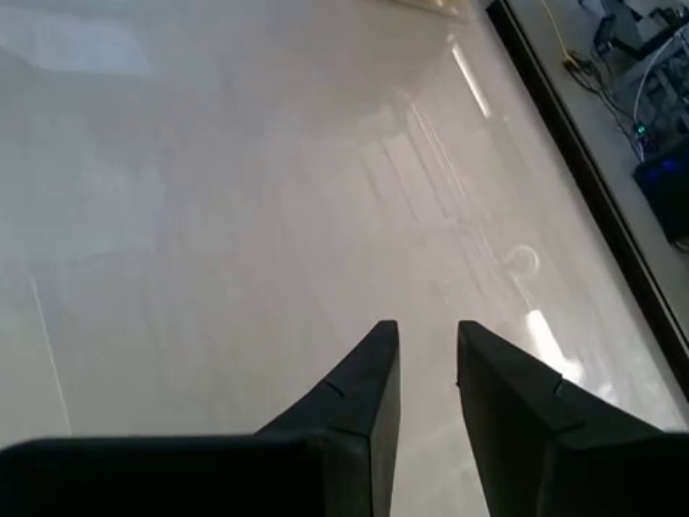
Question: Less than 20 centimetres between the lens and the spot at [632, 351]?
A) Yes
B) No
Answer: B)

Question: Less than 41 centimetres between the lens and the spot at [497, 264]?
A) No
B) Yes
Answer: B)

Question: Less than 20 centimetres between the lens and the spot at [638, 247]?
A) Yes
B) No
Answer: B)

Question: Less than 70 centimetres between the lens and the spot at [439, 84]?
A) No
B) Yes
Answer: B)

Question: Less than 50 centimetres between the lens and the spot at [411, 356]?
A) No
B) Yes
Answer: B)

